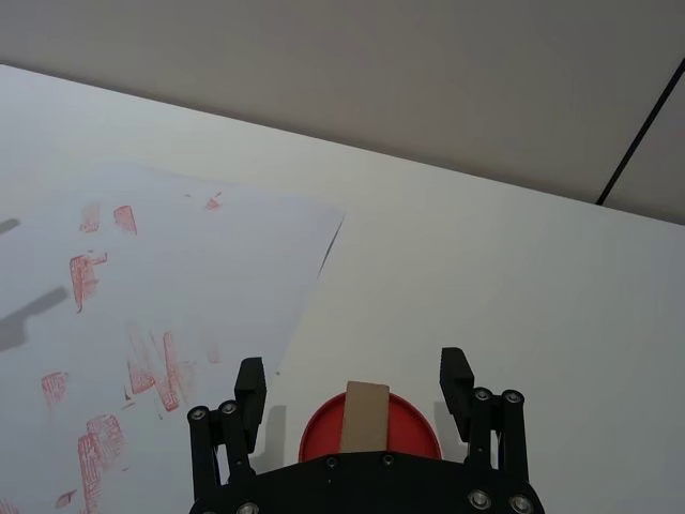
Would you say the spot at pixel 333,164 is behind the spot at pixel 529,65, depth-wise, from the camera's view?
Answer:
Yes.
Estimate depth: the spot at pixel 85,444. [centimetres]
Answer:
Approx. 19.6cm.
So how far away from us is the spot at pixel 561,137 in this picture (centimetres)?
Answer:
Approx. 29.9cm.
Let me know the depth of the spot at pixel 468,205. [centimetres]
Answer:
Approx. 31.2cm.
I need to know which of the spot at pixel 99,138 and the spot at pixel 455,291 is farther from the camera.
Answer:
The spot at pixel 99,138.
I want to know how far the spot at pixel 85,444 is from the spot at pixel 333,164. [centimetres]
Answer:
Approx. 24.9cm.
